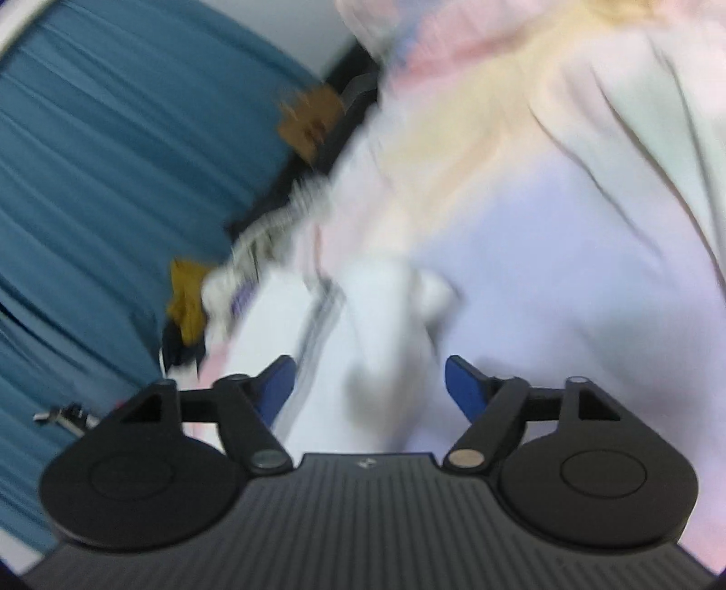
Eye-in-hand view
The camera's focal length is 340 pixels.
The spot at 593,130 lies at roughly seventeen centimetres from the camera.
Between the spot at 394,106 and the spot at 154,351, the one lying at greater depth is the spot at 154,351.
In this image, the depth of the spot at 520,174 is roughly twenty-two centimetres.
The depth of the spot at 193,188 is one hundred thirty centimetres.
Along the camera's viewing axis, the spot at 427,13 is forty-three centimetres out.
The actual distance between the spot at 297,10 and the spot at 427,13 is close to one hundred ten centimetres.
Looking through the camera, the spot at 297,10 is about one hundred eleven centimetres away.
